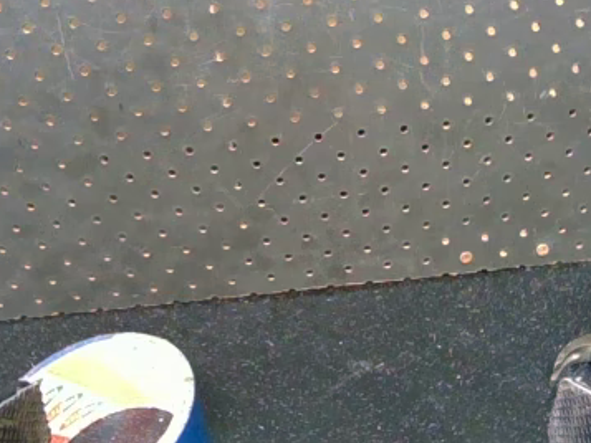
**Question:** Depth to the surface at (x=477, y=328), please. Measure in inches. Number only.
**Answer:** 12.3

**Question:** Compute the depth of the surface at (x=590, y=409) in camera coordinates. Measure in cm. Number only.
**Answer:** 8.6

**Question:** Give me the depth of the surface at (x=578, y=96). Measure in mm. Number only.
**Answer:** 311

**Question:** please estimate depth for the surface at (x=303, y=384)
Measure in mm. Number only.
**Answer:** 289

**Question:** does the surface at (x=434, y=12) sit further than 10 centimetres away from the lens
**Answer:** yes

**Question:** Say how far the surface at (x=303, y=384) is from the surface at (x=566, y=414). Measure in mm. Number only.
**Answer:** 208

